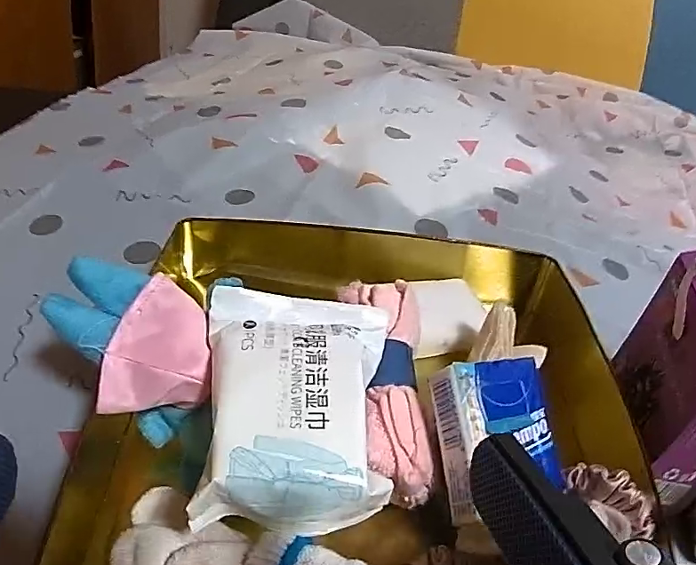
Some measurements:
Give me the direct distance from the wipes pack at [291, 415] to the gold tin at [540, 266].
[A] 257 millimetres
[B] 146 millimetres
A
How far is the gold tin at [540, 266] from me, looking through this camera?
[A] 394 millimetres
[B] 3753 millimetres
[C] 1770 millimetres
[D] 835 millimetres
A
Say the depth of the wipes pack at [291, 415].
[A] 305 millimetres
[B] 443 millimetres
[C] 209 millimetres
C
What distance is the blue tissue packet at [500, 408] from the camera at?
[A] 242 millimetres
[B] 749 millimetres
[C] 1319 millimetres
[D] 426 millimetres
A
